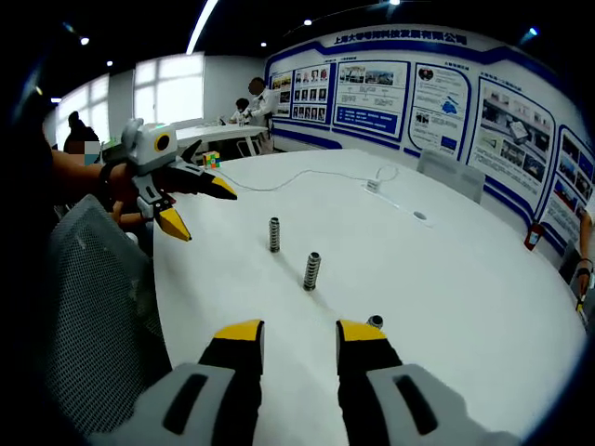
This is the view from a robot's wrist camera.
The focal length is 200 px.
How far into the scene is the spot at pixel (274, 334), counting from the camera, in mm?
About 197 mm from the camera.
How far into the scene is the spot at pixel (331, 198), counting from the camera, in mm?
About 496 mm from the camera.
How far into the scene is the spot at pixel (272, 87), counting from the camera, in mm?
About 3555 mm from the camera.
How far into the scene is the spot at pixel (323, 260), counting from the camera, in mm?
About 305 mm from the camera.
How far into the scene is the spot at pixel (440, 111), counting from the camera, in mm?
About 1385 mm from the camera.
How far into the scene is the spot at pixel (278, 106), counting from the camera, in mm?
About 3634 mm from the camera.
